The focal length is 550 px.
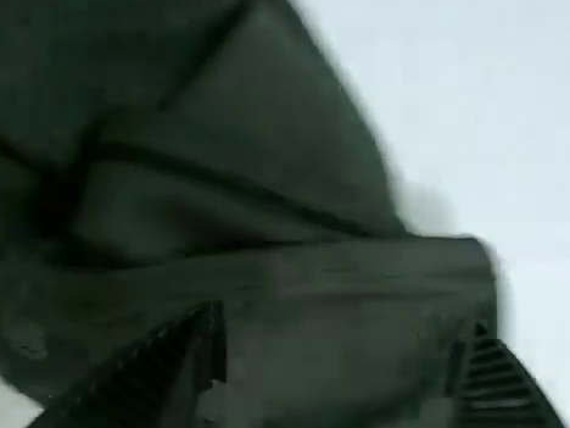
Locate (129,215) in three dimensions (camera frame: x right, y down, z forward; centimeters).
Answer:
(-5.1, 0.0, 17.7)

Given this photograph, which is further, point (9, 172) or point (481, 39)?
point (481, 39)

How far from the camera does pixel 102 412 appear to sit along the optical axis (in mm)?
91

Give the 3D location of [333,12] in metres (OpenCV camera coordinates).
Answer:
(0.018, -0.075, 0.210)

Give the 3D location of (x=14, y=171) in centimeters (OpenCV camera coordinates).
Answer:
(-9.1, -1.4, 18.2)

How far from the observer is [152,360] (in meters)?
0.107

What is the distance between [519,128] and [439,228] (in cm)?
5.2

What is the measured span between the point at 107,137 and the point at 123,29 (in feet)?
0.123

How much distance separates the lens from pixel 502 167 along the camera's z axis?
0.219 meters

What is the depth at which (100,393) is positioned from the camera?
0.095 m

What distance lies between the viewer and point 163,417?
0.308 ft

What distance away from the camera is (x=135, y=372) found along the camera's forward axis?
0.103 metres

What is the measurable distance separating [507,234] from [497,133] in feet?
0.129

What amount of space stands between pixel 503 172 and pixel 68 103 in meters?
0.162

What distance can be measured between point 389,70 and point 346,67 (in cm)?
1.7

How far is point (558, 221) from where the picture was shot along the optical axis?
0.222 metres

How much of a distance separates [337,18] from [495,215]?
0.313 feet

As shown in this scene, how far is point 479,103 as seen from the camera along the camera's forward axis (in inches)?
8.63

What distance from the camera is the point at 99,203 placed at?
17.7cm

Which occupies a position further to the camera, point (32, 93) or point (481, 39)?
point (481, 39)
